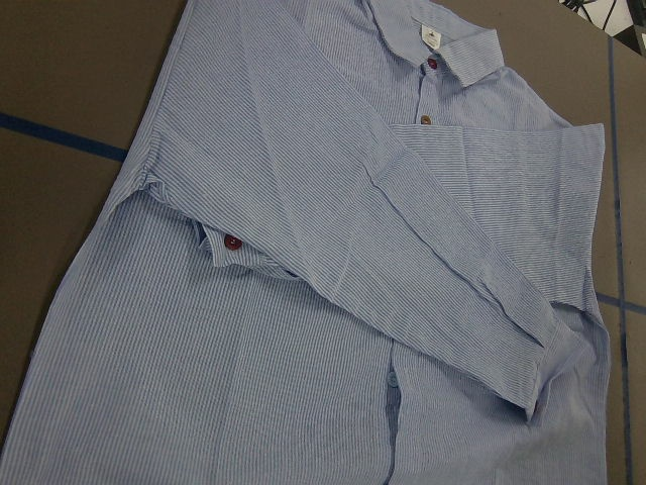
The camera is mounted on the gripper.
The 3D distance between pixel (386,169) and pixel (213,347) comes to 225 mm.
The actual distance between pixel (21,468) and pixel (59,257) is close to 128 mm.
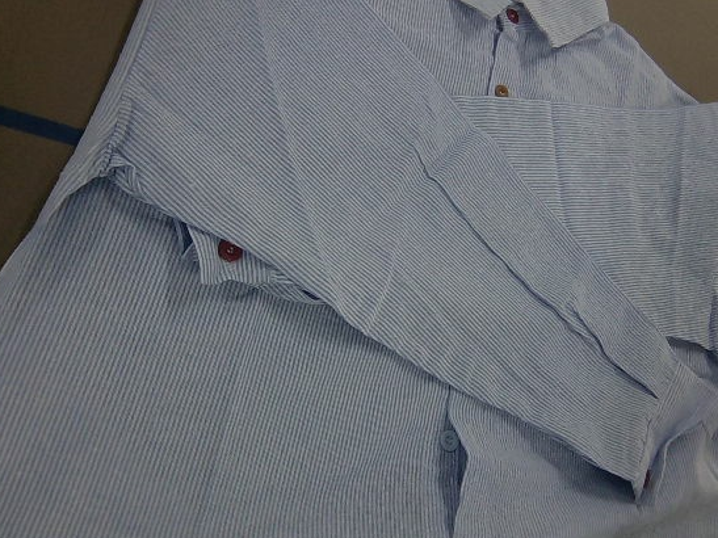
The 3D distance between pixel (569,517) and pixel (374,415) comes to 155 mm.
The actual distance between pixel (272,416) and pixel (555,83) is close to 341 mm.
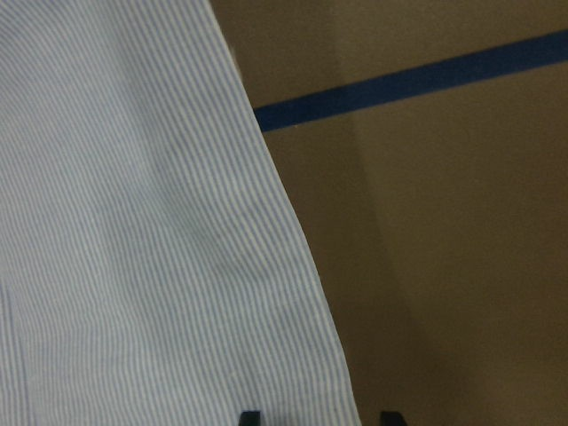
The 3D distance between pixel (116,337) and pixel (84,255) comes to 39 mm.
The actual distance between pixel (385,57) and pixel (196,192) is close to 86 mm.
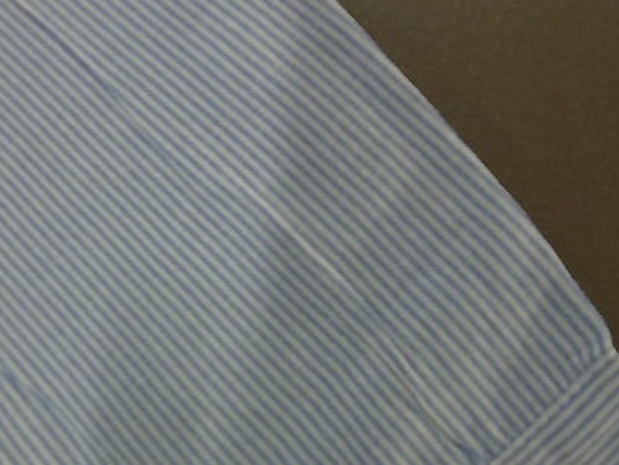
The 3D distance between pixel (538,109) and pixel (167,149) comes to 83 mm.
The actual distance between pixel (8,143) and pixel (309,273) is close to 80 mm.
